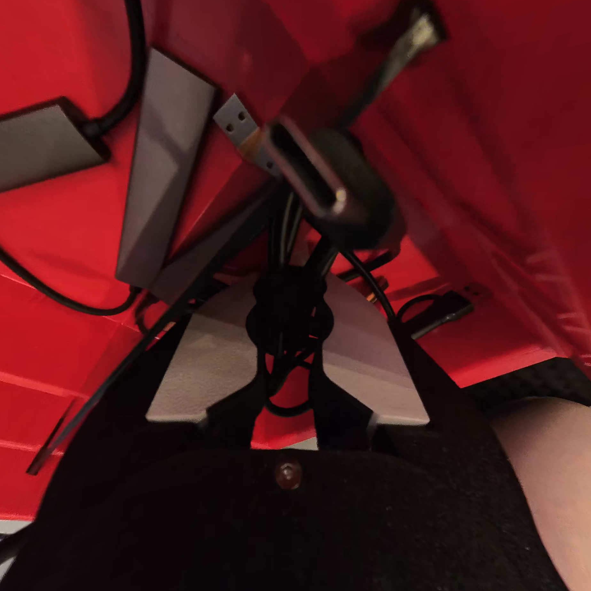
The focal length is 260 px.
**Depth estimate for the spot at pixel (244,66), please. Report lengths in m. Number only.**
0.084

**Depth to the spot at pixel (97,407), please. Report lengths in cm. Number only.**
6.3

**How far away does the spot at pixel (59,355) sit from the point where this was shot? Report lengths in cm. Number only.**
14.5

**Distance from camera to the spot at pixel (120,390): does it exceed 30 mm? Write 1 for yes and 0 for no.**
1

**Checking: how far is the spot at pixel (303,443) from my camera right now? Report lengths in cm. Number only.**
34.0

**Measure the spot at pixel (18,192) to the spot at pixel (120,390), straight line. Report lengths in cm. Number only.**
11.3

